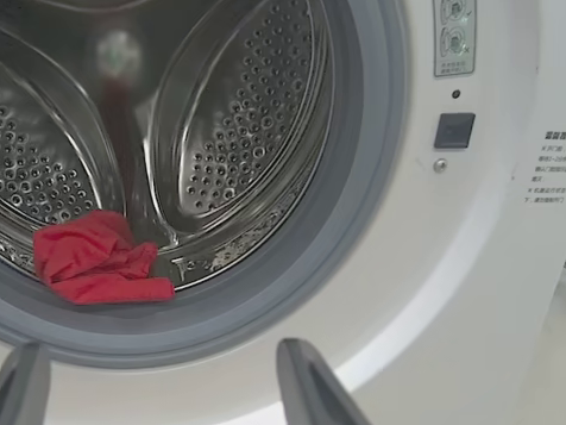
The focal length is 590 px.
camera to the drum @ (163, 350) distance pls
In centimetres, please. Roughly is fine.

around 38 cm

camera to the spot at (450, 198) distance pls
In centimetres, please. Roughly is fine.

around 39 cm

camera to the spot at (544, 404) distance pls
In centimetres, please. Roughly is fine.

around 88 cm

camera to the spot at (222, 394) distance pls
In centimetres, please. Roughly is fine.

around 40 cm

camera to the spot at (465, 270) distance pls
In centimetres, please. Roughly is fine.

around 39 cm

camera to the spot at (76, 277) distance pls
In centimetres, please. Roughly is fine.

around 39 cm

